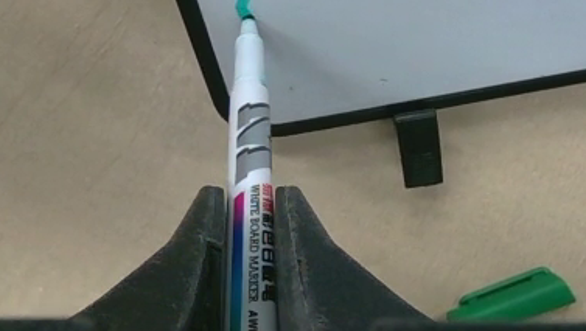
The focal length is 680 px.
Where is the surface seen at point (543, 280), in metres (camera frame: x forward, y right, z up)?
(0.236, 0.085, -0.039)

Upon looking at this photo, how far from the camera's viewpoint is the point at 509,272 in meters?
0.244

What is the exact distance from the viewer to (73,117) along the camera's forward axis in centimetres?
26.1

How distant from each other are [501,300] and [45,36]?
7.81 inches

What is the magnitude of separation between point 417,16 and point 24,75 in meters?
0.158

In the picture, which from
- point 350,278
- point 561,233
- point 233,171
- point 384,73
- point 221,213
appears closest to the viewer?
point 350,278

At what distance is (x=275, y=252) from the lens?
0.411 feet

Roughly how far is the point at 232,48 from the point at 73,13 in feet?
0.303

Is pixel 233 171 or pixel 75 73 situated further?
pixel 75 73

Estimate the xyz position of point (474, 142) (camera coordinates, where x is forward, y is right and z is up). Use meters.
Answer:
(0.248, 0.065, 0.009)

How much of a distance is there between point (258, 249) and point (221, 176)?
0.130 metres

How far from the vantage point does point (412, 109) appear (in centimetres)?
22.8

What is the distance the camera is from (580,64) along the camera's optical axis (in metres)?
0.217

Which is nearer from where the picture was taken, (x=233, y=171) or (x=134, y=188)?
(x=233, y=171)

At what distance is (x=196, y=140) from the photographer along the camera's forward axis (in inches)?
10.12

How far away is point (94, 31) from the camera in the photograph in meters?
0.263

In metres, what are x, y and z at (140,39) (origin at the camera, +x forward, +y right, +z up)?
(0.261, -0.060, 0.050)

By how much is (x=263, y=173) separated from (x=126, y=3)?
143 millimetres

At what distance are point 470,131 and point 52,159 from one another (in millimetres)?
160

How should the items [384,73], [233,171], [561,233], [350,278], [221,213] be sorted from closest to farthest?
[350,278] → [221,213] → [233,171] → [384,73] → [561,233]

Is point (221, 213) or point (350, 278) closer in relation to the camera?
point (350, 278)

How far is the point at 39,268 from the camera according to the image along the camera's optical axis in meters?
0.259

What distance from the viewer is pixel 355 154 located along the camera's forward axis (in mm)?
251
